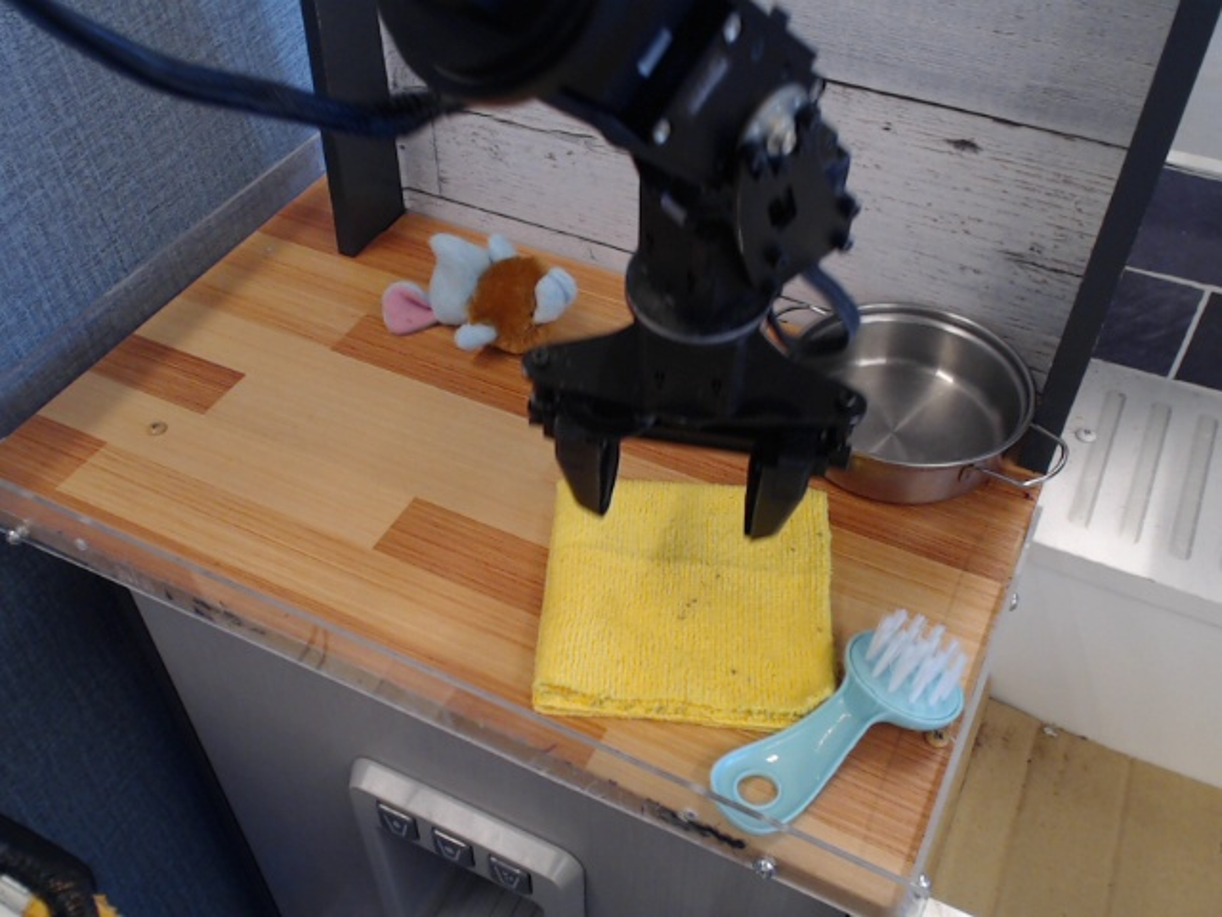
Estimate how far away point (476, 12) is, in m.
0.172
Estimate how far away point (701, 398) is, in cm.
33.2
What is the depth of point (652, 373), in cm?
32.6
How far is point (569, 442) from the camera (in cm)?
35.7
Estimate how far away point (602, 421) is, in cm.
35.9
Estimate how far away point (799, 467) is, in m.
0.347
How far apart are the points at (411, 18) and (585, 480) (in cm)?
20.6
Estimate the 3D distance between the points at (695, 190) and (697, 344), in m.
0.041
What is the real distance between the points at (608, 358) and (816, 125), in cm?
11.8
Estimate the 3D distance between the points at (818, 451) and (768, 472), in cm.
1.7
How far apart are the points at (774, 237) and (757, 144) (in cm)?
3.4
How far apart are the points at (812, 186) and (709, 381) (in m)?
0.074
